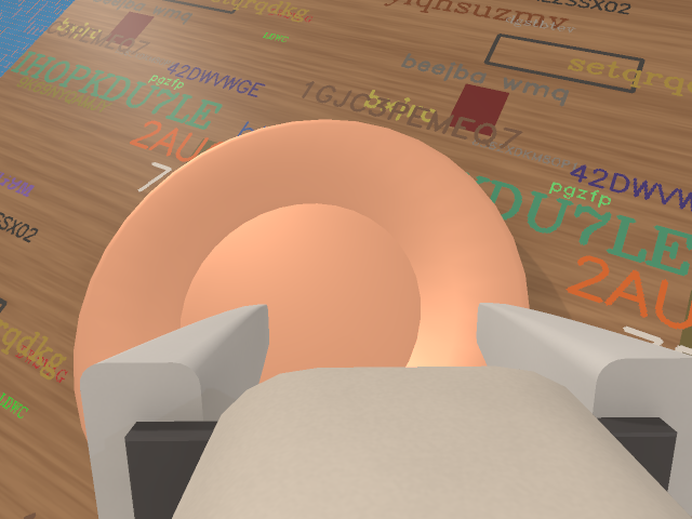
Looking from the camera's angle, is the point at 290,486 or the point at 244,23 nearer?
the point at 290,486

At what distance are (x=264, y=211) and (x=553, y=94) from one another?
17.3cm

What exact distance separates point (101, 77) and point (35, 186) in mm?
94

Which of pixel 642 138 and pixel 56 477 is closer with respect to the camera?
pixel 56 477

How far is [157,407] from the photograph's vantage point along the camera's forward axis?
0.291 feet

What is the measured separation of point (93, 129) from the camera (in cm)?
30.9

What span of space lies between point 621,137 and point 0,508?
13.60 inches

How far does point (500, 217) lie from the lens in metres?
0.211

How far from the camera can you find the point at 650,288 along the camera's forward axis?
0.675ft

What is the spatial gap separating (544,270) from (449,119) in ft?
0.337

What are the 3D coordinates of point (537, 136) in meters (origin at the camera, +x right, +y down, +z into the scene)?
(0.103, -0.066, 0.250)

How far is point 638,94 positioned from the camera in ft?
0.826

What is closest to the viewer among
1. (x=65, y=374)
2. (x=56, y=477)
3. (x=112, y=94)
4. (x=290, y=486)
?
(x=290, y=486)

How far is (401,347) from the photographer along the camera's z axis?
20.8 cm

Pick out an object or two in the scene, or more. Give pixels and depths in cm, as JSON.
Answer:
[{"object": "plate", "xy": [311, 250], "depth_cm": 23.7}]

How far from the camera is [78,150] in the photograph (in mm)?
302

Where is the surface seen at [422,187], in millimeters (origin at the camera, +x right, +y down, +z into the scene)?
(38, -36, 232)

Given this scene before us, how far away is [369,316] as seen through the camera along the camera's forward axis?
0.711 ft
